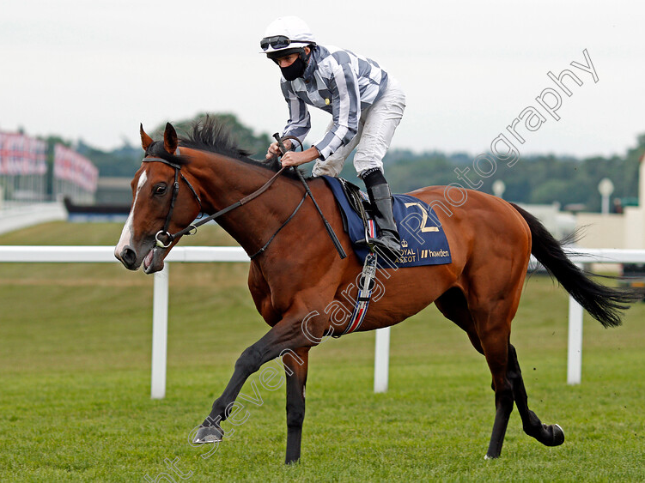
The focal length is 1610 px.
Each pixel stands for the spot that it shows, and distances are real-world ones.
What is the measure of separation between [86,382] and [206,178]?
672 cm

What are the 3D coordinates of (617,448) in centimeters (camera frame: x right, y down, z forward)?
(170, 120, 930)

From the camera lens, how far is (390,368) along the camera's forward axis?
54.0ft

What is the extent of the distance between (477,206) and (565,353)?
10.7 metres

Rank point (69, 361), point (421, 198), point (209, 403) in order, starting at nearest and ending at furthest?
point (421, 198) → point (209, 403) → point (69, 361)

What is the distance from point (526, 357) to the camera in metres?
18.4

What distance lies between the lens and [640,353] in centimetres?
1877

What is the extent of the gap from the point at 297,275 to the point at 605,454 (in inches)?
90.3

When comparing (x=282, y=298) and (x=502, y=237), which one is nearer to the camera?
(x=282, y=298)

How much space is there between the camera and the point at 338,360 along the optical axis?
61.2 feet

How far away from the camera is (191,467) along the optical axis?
8.26m

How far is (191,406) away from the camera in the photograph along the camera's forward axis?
1184 cm

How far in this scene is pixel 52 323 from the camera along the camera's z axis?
84.0ft

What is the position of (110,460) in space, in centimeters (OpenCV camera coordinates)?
(-113, 117, 855)

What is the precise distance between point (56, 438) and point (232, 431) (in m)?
1.14

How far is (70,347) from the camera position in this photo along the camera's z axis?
2022cm

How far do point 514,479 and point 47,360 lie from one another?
10.8 m

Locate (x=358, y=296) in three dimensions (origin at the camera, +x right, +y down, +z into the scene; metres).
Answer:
(0.19, 0.29, 8.33)

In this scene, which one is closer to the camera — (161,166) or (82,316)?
(161,166)

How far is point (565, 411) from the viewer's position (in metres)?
11.7

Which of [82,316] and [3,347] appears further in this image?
[82,316]

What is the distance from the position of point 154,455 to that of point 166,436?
3.31 feet

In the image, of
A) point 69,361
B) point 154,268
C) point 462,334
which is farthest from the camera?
point 462,334
